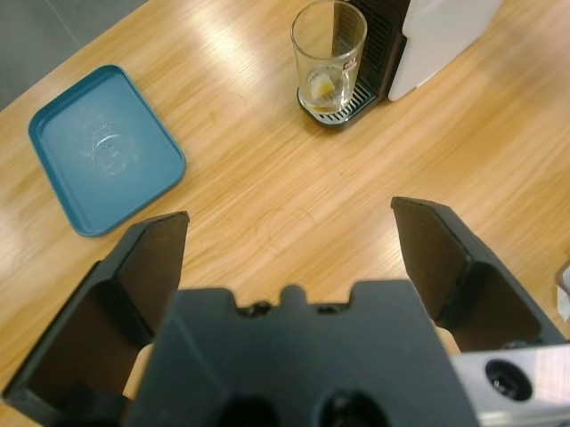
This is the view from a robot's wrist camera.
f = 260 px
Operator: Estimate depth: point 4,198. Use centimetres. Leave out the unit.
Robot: 37.5
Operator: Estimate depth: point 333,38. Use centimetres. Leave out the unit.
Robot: 30.1
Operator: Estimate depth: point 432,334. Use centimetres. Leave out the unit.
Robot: 4.8
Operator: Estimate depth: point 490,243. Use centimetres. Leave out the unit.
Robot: 30.1
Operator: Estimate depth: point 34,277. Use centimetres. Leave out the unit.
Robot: 34.3
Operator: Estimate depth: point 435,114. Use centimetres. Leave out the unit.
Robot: 34.2
